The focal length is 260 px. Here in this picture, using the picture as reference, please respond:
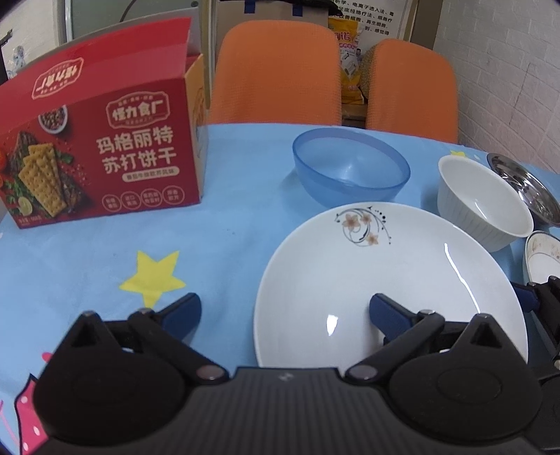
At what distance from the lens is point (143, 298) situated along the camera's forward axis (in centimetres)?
14.7

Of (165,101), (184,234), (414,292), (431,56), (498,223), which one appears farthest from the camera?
(431,56)

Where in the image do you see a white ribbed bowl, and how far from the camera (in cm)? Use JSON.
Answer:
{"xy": [482, 207], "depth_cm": 23.1}

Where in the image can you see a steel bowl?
(525, 189)

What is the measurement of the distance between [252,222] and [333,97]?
0.587 m

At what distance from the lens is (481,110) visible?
72.5 cm

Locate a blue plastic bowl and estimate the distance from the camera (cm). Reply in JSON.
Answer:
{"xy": [350, 168], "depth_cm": 25.8}

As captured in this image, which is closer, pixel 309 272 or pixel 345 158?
pixel 309 272

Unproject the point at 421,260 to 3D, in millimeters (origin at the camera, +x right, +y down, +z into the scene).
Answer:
(97, 20, 173)

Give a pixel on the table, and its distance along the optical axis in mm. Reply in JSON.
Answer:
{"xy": [104, 259], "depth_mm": 162}

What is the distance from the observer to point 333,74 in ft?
2.000

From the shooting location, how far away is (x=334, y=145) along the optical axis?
24.3 centimetres

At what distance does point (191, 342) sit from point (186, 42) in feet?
0.626

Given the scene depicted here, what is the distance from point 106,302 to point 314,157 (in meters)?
0.213

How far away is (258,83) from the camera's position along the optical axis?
2.059 ft

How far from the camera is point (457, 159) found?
0.222 meters

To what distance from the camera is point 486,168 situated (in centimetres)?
22.0

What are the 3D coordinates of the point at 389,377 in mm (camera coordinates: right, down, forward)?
(28, 40, 60)

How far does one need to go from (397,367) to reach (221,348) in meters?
0.100

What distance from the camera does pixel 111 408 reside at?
1.53 inches

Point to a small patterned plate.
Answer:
(542,259)

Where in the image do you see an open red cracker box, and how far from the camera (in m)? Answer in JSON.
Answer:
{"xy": [102, 147], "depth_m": 0.148}

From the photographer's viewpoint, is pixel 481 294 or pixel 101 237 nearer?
pixel 481 294
